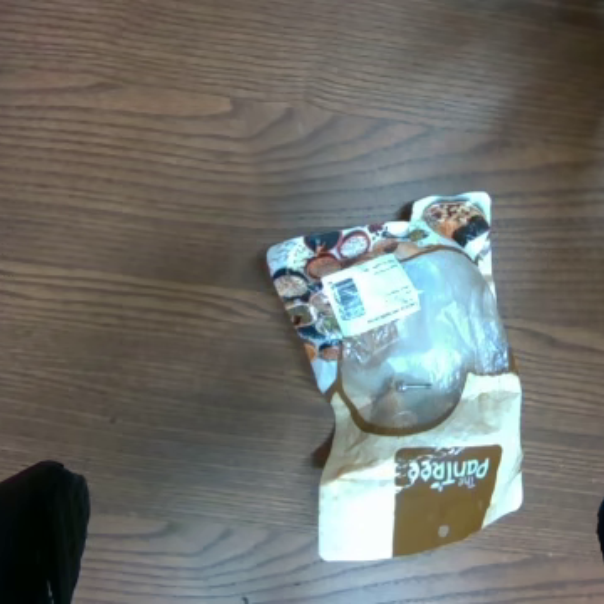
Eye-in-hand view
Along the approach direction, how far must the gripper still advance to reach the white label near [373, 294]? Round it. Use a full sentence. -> For the fingertips to be even with the white label near [373, 294], the arm must advance 9 inches.
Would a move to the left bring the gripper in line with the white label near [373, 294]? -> no
